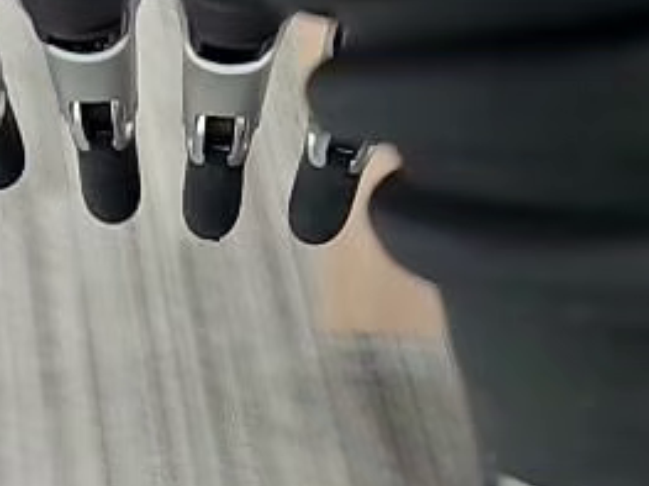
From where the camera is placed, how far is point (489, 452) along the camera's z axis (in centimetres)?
8.0

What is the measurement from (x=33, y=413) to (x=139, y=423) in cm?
8.9

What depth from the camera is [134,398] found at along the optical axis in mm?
580

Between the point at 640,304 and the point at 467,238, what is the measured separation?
1.1 centimetres

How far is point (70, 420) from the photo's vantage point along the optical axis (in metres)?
0.57

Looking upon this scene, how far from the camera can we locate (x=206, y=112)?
0.455 feet

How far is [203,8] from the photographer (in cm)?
9.4

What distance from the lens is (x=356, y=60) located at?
2.24 inches

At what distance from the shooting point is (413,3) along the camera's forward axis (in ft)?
0.17

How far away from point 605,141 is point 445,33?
0.01 metres

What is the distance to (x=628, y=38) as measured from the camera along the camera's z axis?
0.05m

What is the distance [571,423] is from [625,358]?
0.01 metres

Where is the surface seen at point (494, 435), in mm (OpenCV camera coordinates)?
(16, 18, 76)

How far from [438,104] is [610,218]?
1.3 centimetres

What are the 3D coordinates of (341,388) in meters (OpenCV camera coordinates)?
(0.014, 0.107, 0.583)

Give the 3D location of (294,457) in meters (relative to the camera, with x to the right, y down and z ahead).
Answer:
(-0.019, 0.154, 0.555)

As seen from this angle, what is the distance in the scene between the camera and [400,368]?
590mm
